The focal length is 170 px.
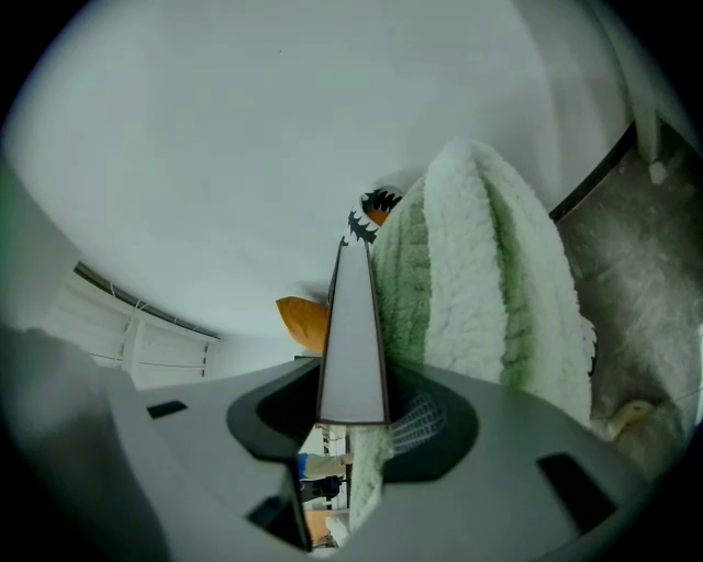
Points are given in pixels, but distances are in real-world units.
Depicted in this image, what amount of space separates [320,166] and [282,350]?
10.077ft

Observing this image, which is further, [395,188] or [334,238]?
[334,238]

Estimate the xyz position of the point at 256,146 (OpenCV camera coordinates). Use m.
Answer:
(-0.151, -0.205, 0.198)

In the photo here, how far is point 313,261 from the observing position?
502 mm

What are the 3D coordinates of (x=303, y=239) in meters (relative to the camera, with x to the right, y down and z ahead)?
(-0.126, -0.097, 0.409)

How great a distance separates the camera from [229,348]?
2.51 m

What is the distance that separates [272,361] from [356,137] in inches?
127.12

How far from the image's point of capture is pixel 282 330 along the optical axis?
1.72 meters

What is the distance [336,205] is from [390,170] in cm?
12.4

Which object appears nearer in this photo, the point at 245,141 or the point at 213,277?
the point at 245,141

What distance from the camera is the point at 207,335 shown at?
2.19 metres

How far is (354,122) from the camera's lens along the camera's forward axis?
18.2cm

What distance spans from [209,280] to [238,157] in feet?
2.08

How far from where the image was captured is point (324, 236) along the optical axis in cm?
40.1

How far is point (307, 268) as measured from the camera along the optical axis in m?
0.54

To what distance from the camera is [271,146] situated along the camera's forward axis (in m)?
0.20

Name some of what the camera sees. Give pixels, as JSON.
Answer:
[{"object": "fluffy cushion", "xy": [482, 274]}]

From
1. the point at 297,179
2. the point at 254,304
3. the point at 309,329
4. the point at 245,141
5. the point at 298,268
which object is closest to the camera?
the point at 245,141
